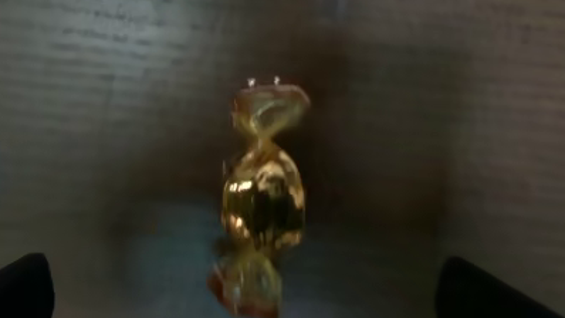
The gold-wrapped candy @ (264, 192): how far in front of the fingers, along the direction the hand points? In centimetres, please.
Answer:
Around 1.1 cm to go.
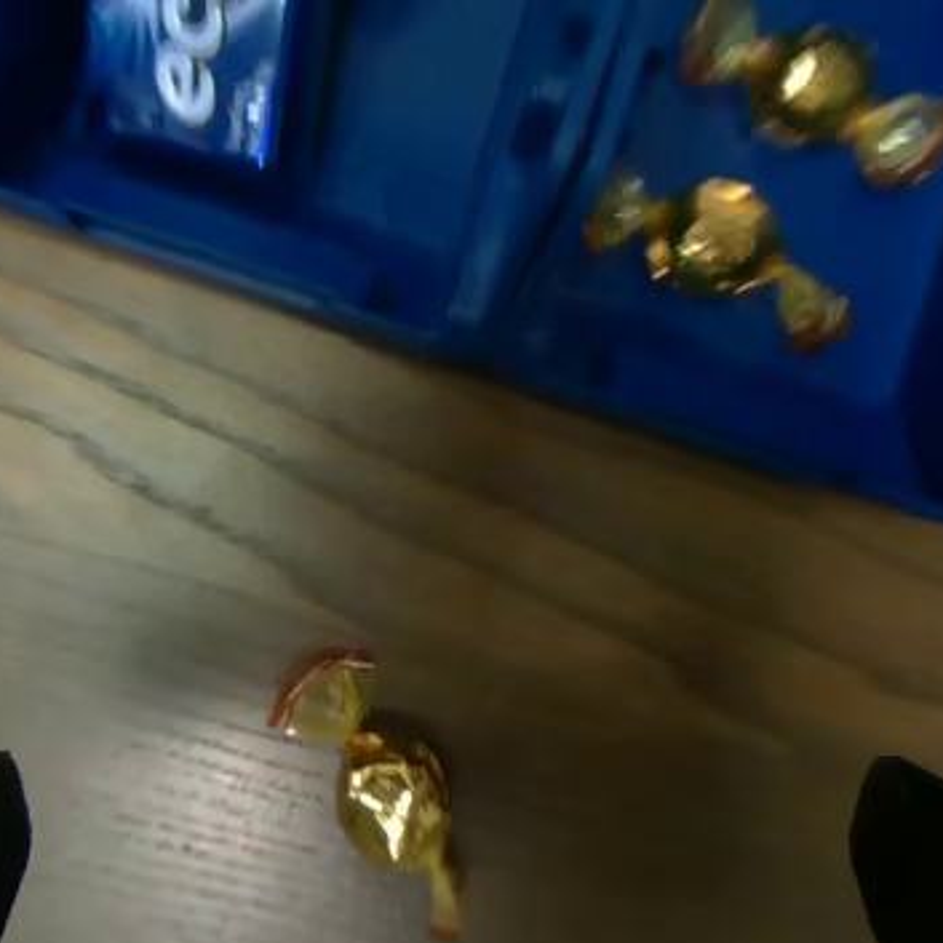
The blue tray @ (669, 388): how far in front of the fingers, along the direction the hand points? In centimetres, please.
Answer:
Around 8.3 cm to go.
